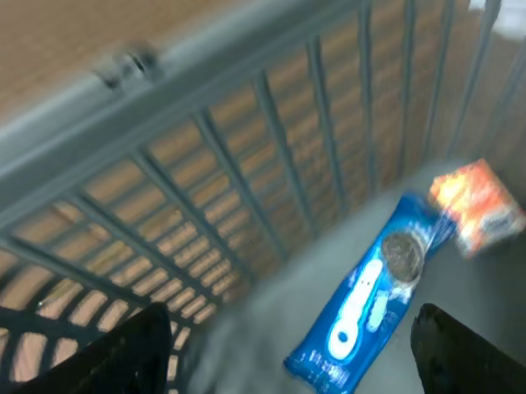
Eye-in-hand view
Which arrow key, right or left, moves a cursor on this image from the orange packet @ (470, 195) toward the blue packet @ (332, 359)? left
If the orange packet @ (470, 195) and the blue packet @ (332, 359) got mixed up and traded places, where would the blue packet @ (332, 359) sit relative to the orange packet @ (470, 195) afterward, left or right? right
